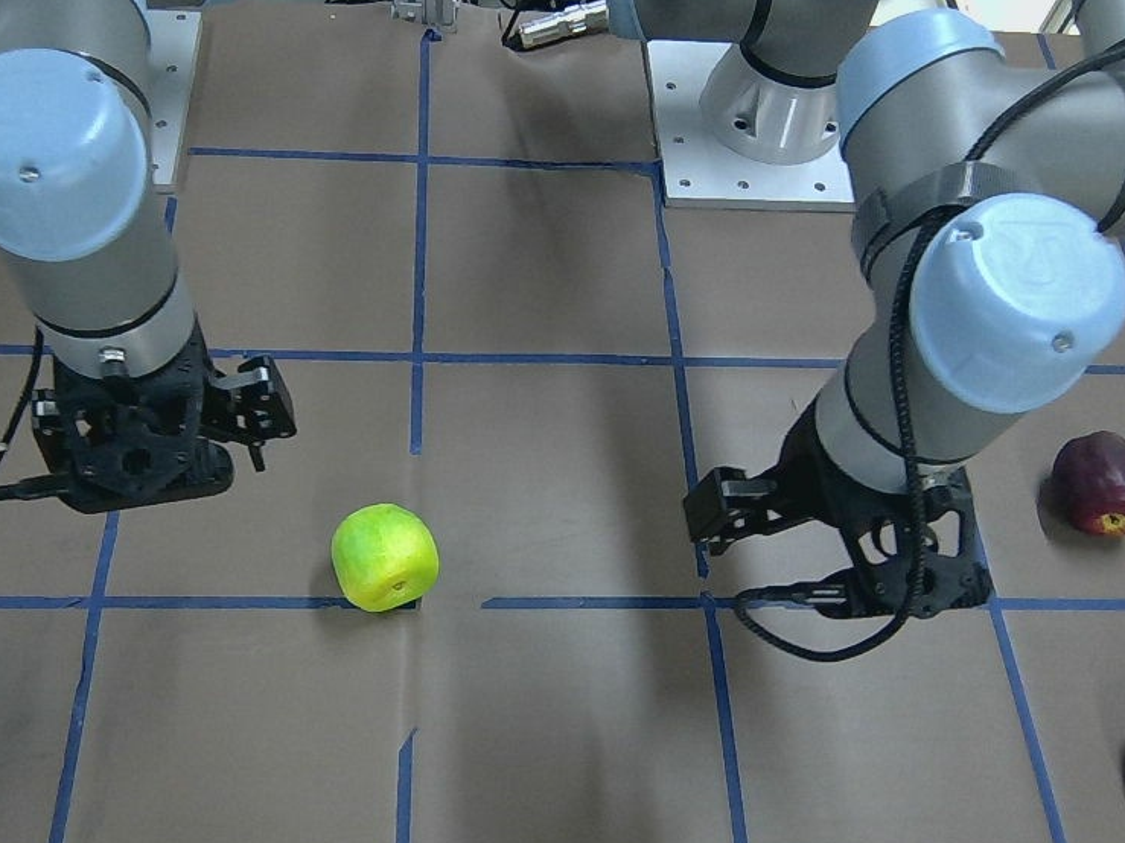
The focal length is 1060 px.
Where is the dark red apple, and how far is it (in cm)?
(1096, 483), 86.5 cm
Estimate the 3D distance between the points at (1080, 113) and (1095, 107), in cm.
0.7
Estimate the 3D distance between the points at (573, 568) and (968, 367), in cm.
49.1
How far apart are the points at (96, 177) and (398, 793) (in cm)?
51.0
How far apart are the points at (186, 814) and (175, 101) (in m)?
0.704
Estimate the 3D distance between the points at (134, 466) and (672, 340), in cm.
57.9
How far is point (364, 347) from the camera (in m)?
0.975
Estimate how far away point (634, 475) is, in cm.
92.2
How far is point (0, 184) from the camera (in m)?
0.421
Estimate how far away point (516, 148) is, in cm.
110.1
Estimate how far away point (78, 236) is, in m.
0.448
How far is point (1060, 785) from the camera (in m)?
0.803
